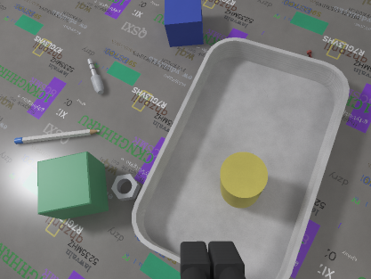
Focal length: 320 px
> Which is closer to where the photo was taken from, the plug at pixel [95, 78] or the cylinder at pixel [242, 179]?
cylinder
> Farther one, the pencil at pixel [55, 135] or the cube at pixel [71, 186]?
pencil
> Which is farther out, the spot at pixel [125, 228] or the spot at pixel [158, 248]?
spot at pixel [125, 228]
